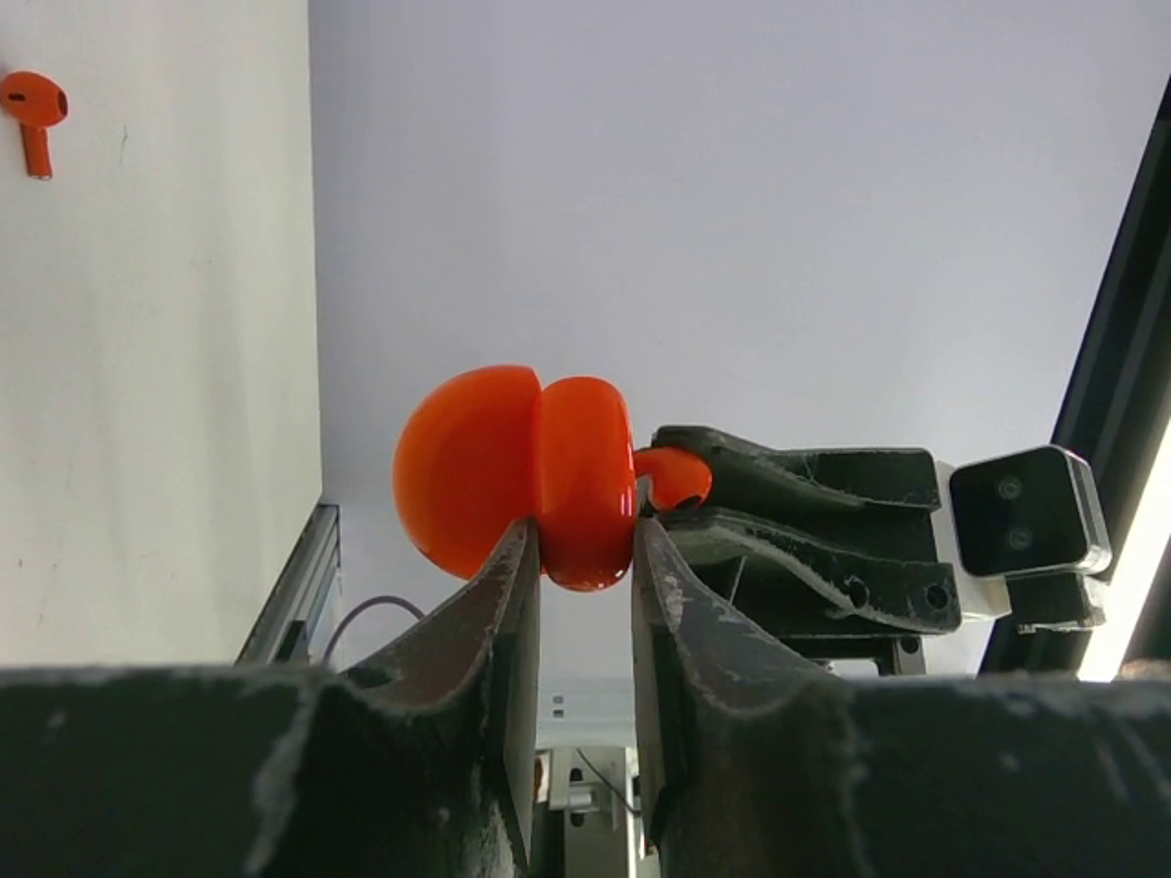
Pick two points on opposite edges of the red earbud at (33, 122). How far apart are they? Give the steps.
True size: about 3.1 cm
Endpoints: (33, 74), (33, 176)
Size in the image = 176 - 74 = 102 px
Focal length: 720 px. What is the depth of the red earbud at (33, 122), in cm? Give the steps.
Depth = focal length * true size / size in the image = 720 * 3.1 / 102 = 21.9 cm
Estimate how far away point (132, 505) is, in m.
0.310
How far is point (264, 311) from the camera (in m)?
0.508
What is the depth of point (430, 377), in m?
0.773
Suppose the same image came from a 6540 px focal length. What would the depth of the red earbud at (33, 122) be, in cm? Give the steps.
Depth = focal length * true size / size in the image = 6540 * 3.1 / 102 = 198.8 cm
